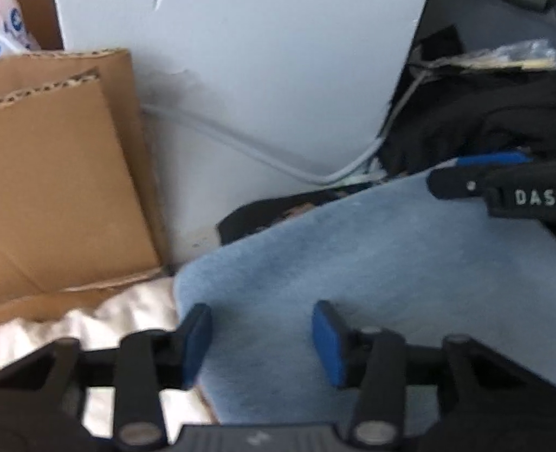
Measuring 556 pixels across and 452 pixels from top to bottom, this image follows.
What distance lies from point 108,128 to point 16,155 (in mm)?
52

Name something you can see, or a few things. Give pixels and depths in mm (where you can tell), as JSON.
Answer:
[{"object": "light blue denim garment", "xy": [398, 250]}, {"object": "grey cable", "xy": [262, 159]}, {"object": "pale grey-white panel", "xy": [252, 0], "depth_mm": 204}]

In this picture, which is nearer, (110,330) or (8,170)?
(8,170)

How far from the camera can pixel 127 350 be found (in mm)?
91

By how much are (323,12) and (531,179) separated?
0.158 meters

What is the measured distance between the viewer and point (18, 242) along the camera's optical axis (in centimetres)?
22.9

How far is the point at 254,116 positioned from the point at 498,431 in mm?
255

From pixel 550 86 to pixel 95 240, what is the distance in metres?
0.394

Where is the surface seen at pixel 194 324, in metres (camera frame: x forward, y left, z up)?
(0.120, 0.025, -0.030)

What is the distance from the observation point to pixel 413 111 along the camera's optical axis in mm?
367

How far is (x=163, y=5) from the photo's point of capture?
0.620ft

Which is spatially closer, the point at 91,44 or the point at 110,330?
the point at 91,44

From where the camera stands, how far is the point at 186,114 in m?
0.256

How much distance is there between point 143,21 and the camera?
193 mm

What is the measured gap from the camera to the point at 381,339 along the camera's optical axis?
0.099 metres

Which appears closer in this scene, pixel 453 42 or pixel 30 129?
pixel 30 129

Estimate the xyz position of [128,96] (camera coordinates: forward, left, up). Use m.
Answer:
(0.204, 0.082, 0.071)

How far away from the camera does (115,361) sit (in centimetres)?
9.3
